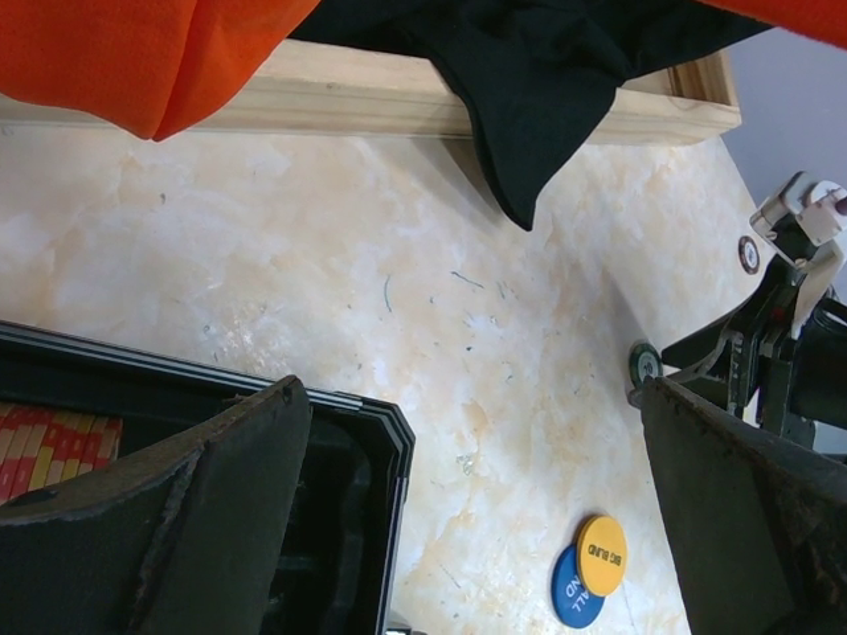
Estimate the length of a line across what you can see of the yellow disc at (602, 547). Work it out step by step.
Physical span ≈ 4.7 cm
Edges: (602, 516), (602, 595)
Span in pixels = 595 - 516 = 79 px
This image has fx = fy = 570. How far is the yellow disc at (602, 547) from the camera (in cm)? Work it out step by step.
Distance = focal length * physical span / span in pixels = 570 * 4.7 / 79 = 33.9 cm
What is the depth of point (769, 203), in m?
0.29
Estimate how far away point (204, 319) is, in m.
0.23
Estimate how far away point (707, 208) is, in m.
0.53
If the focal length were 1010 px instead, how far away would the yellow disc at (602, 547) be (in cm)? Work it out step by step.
Distance = focal length * physical span / span in pixels = 1010 * 4.7 / 79 = 60.1 cm
